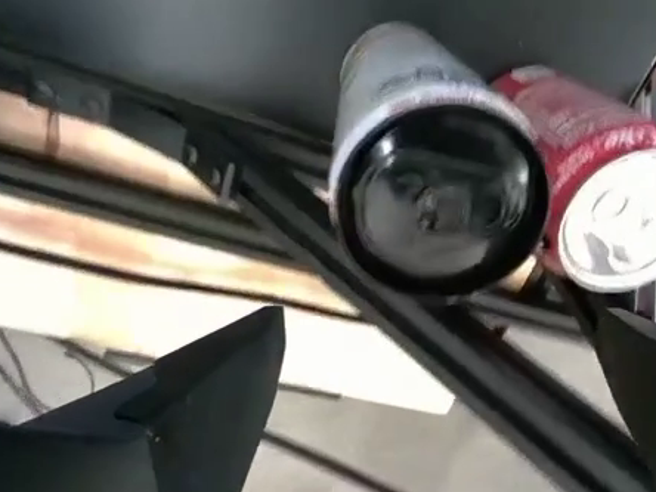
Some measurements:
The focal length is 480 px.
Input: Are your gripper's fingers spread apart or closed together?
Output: Spread apart
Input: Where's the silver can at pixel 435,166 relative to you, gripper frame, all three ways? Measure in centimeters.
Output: 0.1 cm left, then 3.4 cm up, then 1.4 cm forward
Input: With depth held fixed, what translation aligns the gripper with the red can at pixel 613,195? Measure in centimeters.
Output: 6.3 cm right, then 1.6 cm up
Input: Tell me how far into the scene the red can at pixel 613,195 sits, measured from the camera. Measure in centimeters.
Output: 16.1 cm
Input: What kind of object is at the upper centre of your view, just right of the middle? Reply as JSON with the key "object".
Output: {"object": "drink can"}
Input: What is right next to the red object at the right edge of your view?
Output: A silver can with a black top
